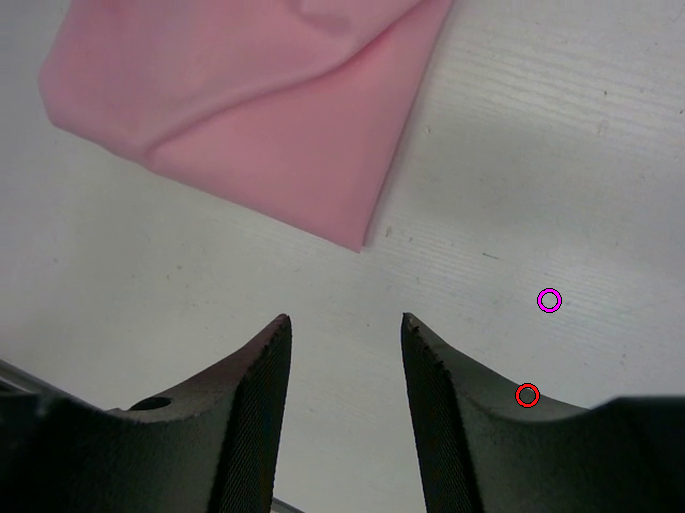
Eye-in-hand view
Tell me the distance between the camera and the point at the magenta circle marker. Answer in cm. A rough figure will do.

25 cm

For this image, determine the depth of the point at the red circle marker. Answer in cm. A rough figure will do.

8 cm

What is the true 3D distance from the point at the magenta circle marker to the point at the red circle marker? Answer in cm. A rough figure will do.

18 cm

